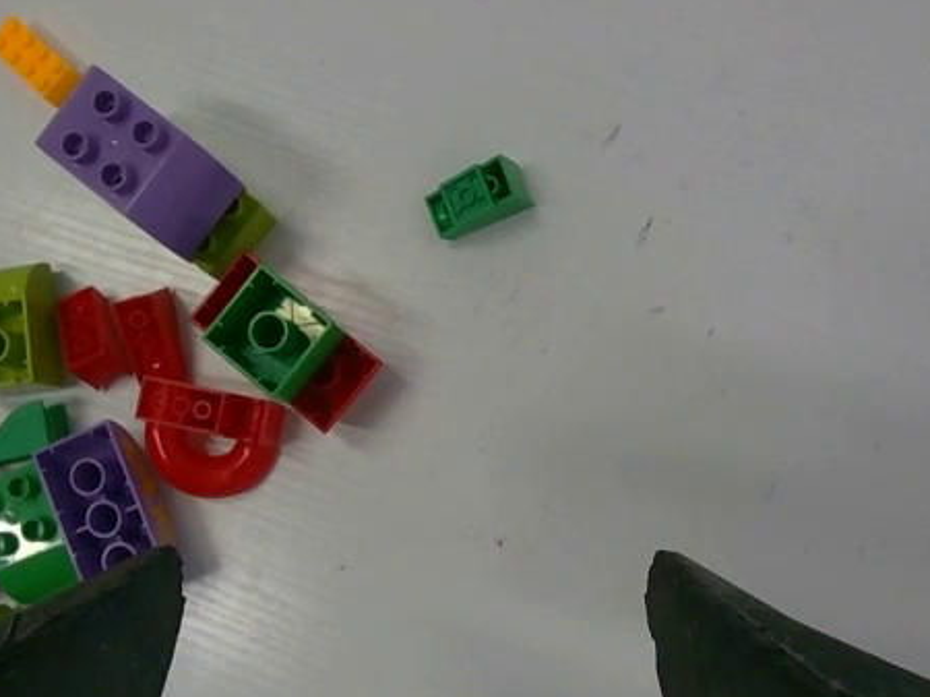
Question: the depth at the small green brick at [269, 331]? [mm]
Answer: Approximately 270 mm.

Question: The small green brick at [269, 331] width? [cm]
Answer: 3.5 cm

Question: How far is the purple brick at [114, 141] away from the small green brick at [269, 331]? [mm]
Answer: They're about 74 mm apart.

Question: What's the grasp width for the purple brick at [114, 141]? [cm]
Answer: It's about 3.0 cm across.

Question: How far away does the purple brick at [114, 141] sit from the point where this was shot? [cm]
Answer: 24.9 cm from the camera.

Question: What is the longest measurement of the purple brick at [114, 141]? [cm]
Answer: About 5.8 cm, I think.

